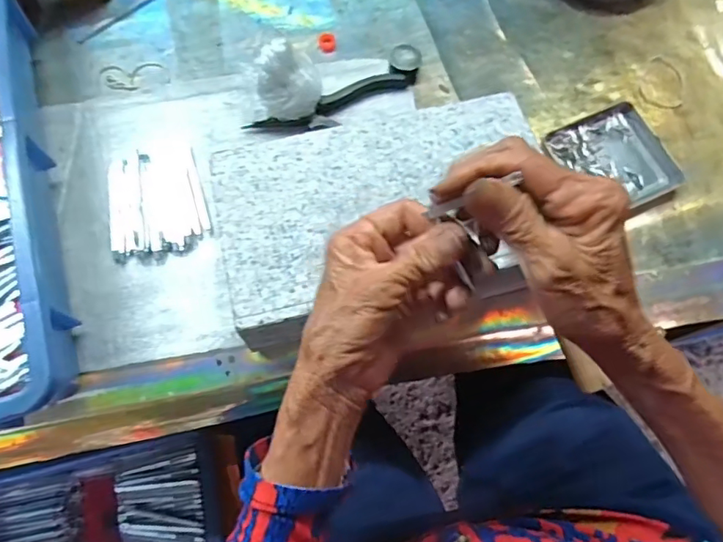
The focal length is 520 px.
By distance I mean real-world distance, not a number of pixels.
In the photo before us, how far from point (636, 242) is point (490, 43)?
0.805 ft

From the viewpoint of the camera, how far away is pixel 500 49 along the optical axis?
1.721ft

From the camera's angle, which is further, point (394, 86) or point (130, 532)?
point (130, 532)

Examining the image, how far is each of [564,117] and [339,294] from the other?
35.3cm

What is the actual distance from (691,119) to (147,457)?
67.6cm

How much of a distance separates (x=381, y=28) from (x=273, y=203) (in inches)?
10.65

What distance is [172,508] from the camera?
57.1cm

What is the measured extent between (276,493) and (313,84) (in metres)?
0.347

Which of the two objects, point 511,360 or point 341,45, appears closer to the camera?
point 511,360

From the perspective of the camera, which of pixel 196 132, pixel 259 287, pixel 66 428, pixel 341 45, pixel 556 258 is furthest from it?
pixel 341 45

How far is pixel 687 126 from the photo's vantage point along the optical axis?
0.491 m

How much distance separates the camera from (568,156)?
47.9 centimetres

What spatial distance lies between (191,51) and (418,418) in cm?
68.7

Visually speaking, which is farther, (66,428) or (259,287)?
(66,428)

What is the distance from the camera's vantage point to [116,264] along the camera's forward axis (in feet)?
1.443

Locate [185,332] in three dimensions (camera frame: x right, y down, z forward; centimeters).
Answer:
(-14.2, 5.0, 41.9)

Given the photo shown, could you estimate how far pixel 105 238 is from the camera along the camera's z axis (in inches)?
17.62

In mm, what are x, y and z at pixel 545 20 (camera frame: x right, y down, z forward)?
(193, -264, 546)

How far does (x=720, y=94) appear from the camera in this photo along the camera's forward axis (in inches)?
19.76

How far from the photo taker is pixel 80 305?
0.422 meters

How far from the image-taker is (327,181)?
0.383 meters

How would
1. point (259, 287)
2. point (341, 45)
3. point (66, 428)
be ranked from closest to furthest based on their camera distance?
point (259, 287), point (66, 428), point (341, 45)

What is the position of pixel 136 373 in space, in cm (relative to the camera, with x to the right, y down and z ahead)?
(-18.0, 8.2, 41.5)
